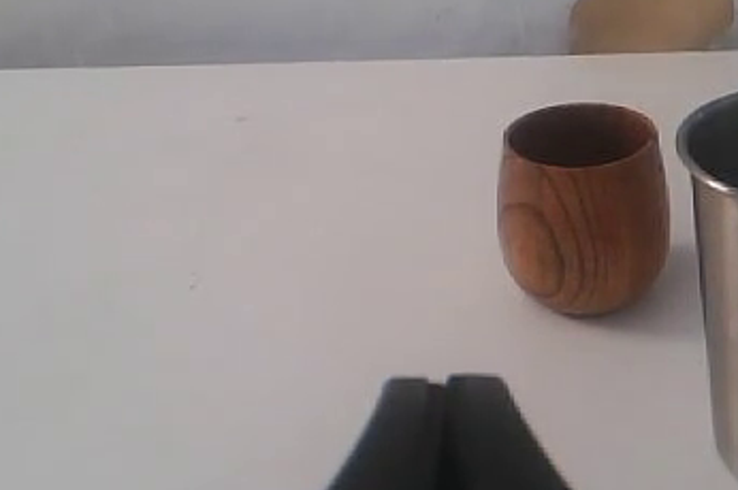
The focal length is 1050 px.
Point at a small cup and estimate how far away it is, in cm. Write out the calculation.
Position in the image: (583, 214)
Edges: (583, 103), (583, 314)
Span in the image = 314 − 103 = 211 px
Actual span ≈ 9.2 cm
Distance from the camera = focal length × actual span / span in the image = 1050 × 9.2 / 211 = 45.8 cm
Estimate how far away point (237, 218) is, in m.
0.562
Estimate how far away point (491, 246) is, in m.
0.517
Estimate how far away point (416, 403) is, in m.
0.107
